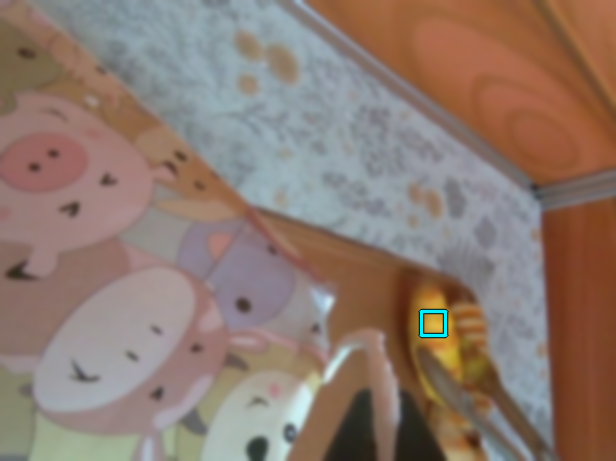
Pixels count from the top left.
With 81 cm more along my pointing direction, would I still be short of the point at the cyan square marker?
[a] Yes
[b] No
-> b
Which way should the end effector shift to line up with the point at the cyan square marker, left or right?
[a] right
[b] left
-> a
